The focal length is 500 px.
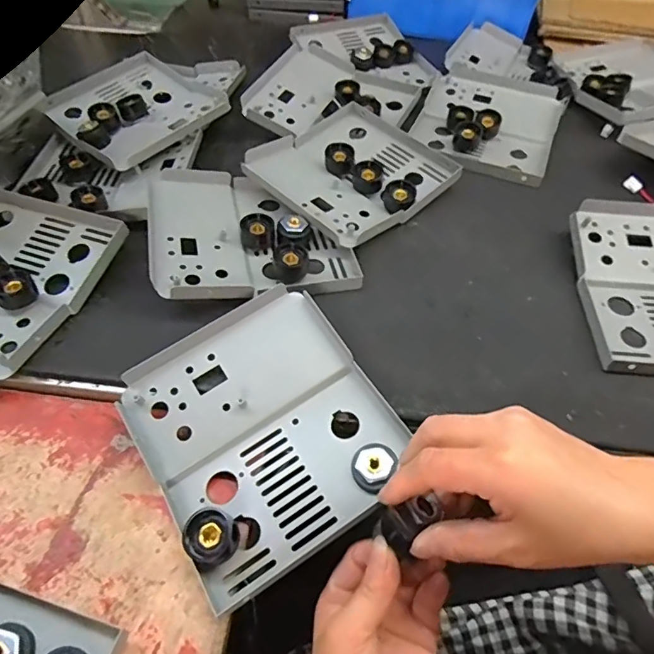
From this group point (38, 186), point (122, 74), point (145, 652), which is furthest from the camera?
point (122, 74)

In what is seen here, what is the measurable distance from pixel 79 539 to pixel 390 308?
0.909 ft

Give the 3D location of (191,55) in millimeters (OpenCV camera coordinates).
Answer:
(-206, -413, 765)

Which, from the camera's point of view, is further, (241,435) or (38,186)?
(38,186)

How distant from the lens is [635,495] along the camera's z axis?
0.228 m

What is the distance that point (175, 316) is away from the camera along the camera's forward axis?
41.4 centimetres

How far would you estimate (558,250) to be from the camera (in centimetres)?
48.1

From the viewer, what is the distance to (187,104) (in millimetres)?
600

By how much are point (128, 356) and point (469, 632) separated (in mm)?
353

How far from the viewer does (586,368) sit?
1.269 ft

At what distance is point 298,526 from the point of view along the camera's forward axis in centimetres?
31.7

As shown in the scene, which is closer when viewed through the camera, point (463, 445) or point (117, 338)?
point (463, 445)

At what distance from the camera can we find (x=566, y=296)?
0.435 m

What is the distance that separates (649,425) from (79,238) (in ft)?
1.608

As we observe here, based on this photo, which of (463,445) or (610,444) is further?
(610,444)

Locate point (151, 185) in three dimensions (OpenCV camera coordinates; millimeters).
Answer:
(-164, -132, 473)

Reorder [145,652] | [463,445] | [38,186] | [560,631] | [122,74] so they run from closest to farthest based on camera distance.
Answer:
[463,445], [145,652], [560,631], [38,186], [122,74]

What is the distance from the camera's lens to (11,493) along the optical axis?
0.336m

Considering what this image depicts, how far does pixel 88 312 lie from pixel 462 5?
2.313 ft

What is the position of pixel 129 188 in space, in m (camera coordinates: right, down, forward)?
(-0.209, -0.147, 0.532)

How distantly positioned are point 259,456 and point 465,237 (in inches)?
11.38

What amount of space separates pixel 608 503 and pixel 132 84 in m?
0.676

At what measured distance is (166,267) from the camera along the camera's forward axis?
16.25 inches
